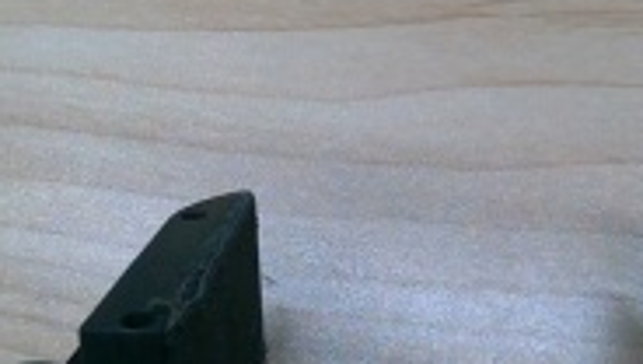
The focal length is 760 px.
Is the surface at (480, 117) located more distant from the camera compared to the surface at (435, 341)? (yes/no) Yes
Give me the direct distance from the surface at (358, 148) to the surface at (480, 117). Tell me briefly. Around 21 mm, point to point.
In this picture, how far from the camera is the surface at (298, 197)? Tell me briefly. Around 120 mm.
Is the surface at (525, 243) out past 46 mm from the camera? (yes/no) Yes
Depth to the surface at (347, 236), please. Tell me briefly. Maybe 115 mm.
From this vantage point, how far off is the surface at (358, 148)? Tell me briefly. I'd estimate 124 mm.
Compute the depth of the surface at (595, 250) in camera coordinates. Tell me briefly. 111 mm from the camera.
